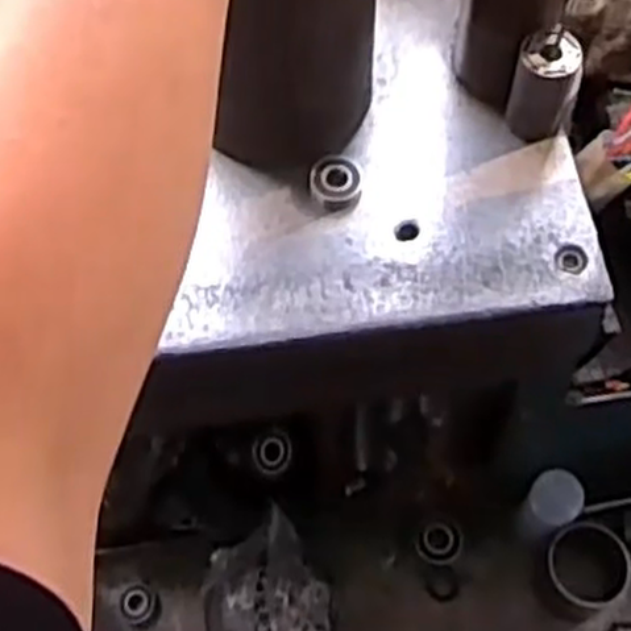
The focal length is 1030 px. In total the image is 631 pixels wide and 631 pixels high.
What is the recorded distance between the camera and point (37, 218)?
269mm

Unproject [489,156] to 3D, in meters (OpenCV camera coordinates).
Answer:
(0.117, -0.108, 0.684)

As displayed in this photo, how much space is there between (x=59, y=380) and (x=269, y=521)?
651 mm

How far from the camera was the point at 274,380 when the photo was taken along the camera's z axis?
933 millimetres

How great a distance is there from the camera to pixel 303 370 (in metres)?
0.941

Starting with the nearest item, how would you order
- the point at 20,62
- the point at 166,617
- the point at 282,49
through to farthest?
the point at 20,62
the point at 282,49
the point at 166,617

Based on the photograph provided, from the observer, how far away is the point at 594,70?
2.709 feet

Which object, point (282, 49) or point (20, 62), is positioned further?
point (282, 49)

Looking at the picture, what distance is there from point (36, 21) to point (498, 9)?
402 mm

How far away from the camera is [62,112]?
280 mm

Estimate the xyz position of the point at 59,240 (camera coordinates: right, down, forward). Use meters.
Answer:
(-0.067, -0.020, 0.270)

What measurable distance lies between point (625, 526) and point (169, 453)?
1.388 ft

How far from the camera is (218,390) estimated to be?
917mm

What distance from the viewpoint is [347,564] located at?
38.90 inches

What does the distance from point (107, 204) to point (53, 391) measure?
0.051m

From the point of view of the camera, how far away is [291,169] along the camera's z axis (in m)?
0.664

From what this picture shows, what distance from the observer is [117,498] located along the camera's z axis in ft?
3.054

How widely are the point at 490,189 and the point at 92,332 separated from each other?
434mm

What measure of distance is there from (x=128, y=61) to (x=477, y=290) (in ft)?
1.244

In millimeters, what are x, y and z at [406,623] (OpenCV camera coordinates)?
(83, 277, 980)

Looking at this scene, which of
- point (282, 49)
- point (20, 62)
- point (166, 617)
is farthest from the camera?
point (166, 617)

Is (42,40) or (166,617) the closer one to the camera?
(42,40)
